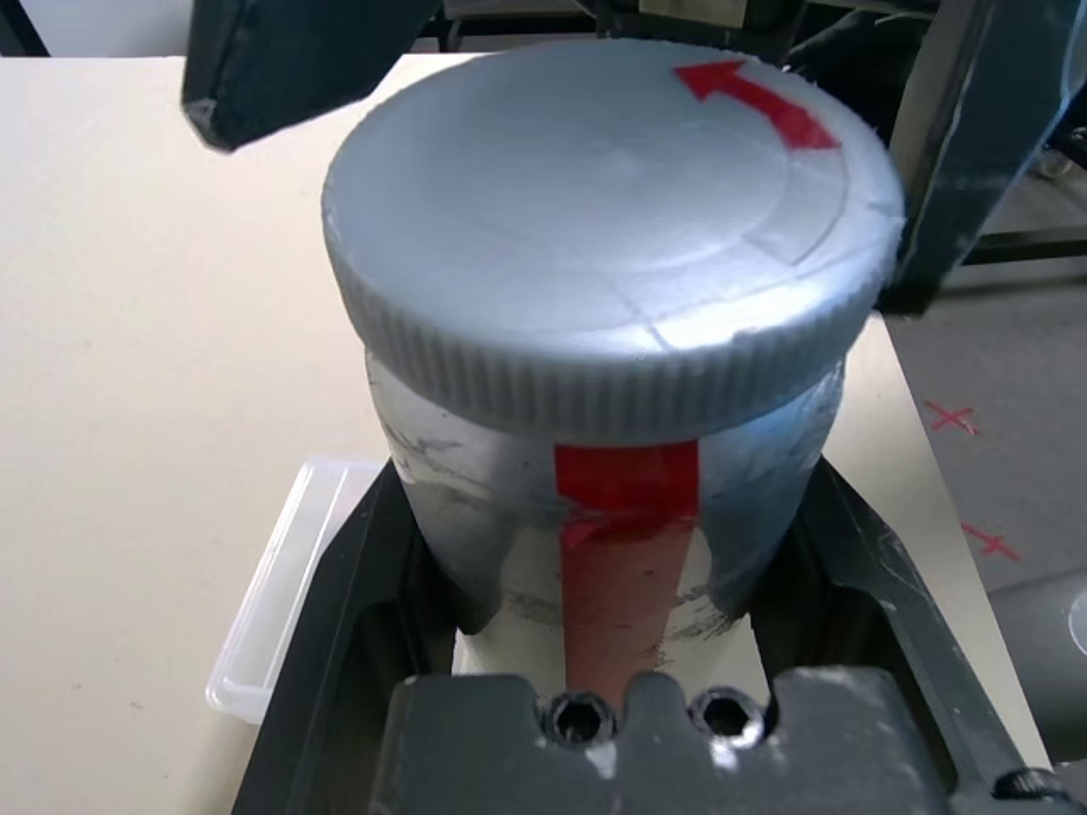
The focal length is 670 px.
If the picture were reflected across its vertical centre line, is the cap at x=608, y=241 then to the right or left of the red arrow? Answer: Right
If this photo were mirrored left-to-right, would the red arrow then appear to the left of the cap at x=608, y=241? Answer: Yes
